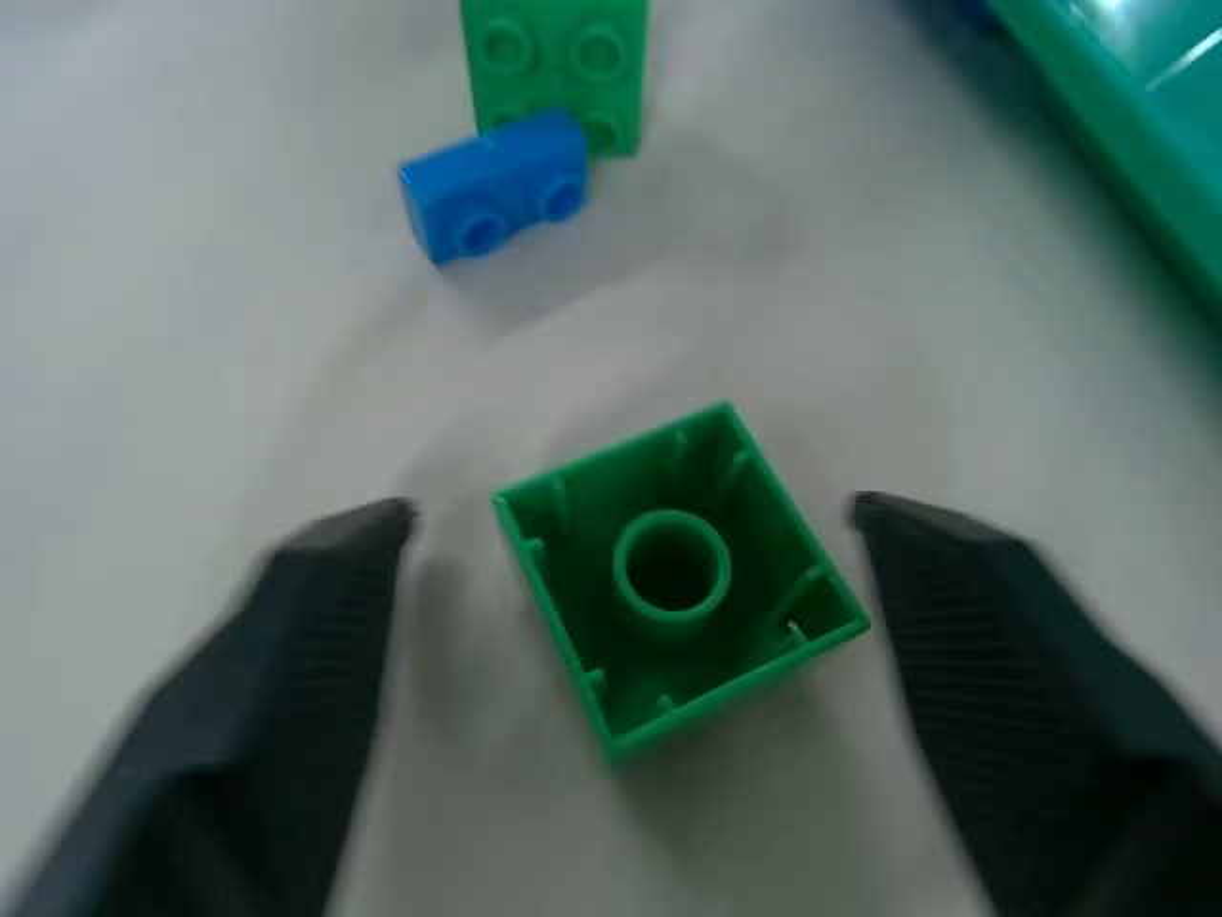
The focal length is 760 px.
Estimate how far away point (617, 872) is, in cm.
8.7
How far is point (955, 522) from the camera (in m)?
0.083
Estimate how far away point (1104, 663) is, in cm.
6.4
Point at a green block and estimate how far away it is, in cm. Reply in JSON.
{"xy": [642, 625], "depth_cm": 9.1}
